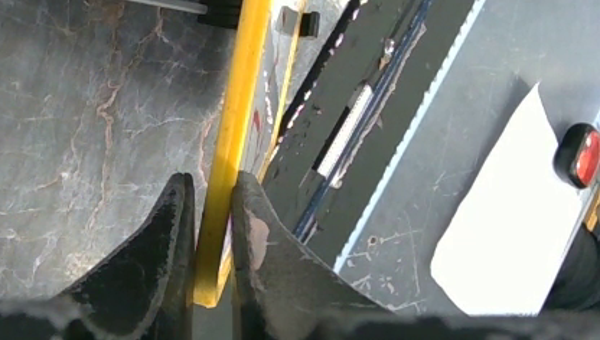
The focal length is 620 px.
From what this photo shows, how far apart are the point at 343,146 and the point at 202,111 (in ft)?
0.43

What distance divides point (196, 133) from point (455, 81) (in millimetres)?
260

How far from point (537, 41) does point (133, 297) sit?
594 millimetres

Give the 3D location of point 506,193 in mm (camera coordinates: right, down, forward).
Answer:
(200, 21, 647)

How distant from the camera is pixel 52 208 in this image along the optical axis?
281 millimetres

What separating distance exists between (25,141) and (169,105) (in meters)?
0.08

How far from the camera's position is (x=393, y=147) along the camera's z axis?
1.559 ft

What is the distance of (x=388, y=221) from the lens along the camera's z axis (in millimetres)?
501

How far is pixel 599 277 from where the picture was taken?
39.18 inches

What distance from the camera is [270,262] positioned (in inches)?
3.68

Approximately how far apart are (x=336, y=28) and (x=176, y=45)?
12.7cm

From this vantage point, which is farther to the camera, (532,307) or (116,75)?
(532,307)

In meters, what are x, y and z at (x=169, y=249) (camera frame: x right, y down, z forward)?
(-0.020, 0.012, 0.096)

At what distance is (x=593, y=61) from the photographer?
2.385 feet

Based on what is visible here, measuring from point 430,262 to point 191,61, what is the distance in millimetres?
339

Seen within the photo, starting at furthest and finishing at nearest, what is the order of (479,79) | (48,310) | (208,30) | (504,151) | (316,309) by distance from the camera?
(504,151)
(479,79)
(208,30)
(316,309)
(48,310)

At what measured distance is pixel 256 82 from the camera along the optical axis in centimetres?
13.2

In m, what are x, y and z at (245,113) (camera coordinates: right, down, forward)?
(-0.011, -0.012, 0.129)

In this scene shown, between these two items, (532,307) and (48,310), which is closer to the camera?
(48,310)

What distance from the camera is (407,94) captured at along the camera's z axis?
0.47 metres

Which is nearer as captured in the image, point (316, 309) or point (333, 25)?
point (316, 309)

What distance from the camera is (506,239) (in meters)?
0.68

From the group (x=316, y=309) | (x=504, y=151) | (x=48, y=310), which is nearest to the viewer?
(x=48, y=310)
